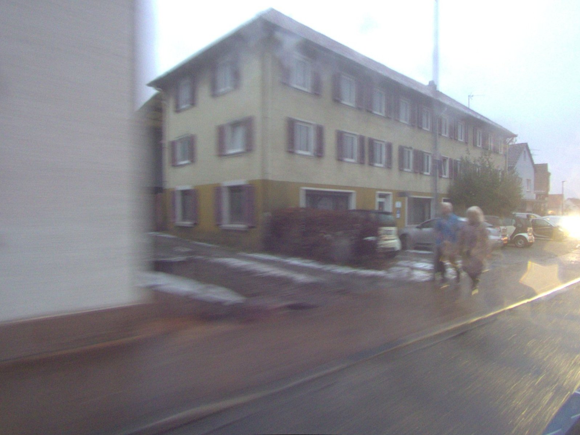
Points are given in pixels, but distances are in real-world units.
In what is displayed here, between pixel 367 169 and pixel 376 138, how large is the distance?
1686mm

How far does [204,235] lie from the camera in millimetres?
15347

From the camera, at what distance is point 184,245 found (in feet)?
44.0

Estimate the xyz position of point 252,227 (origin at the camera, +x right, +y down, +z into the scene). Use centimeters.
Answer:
(-134, 32, 1282)

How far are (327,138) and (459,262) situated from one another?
845cm

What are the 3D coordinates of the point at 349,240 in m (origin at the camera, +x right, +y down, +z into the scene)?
(1.58, 0.59, 9.58)

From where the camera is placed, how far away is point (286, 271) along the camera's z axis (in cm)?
900

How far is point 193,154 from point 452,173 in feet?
50.9

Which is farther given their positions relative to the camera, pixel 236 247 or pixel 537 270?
pixel 236 247

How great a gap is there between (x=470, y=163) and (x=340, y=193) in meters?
10.9

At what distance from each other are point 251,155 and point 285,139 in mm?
1396

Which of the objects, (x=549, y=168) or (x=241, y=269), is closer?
(x=241, y=269)

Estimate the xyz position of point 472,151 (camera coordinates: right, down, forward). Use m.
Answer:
(12.29, -4.29, 24.02)

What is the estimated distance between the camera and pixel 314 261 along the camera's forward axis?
33.0 feet

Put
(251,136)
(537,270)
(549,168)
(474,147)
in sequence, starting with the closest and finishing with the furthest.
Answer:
(537,270) < (251,136) < (474,147) < (549,168)

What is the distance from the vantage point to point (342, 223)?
9.91m

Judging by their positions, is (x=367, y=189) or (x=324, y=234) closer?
(x=324, y=234)

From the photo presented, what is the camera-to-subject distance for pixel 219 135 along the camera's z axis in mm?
14272

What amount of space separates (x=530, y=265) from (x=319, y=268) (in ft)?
22.2

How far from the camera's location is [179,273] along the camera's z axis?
288 inches

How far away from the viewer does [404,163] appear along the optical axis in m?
18.3

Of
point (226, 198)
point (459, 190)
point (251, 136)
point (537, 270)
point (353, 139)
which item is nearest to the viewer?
point (537, 270)

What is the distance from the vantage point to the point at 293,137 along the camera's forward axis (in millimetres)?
13266
